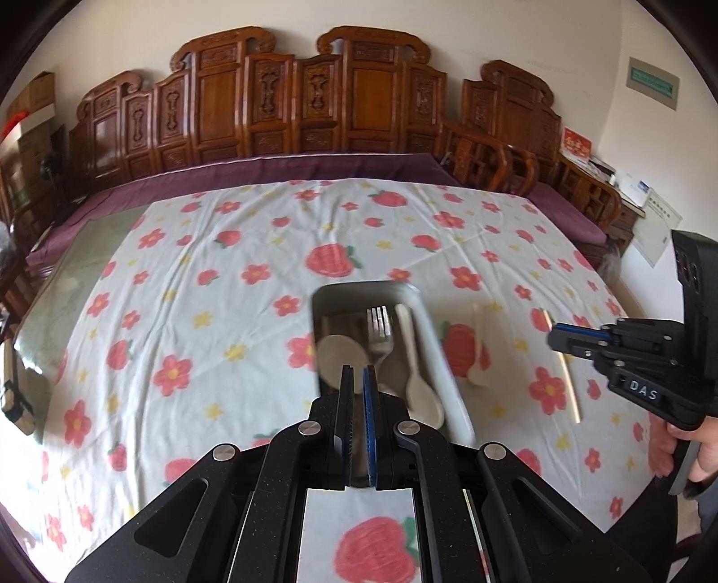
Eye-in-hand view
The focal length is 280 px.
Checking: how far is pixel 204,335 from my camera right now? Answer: 30.4 centimetres
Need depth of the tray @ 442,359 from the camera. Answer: 25.1 centimetres
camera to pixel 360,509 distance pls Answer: 19.6 centimetres
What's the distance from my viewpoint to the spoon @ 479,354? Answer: 31.4 centimetres
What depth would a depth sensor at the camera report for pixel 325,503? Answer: 19.8 centimetres
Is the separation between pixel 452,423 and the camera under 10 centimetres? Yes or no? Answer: No
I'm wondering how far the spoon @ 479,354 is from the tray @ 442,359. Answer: 9.4 centimetres
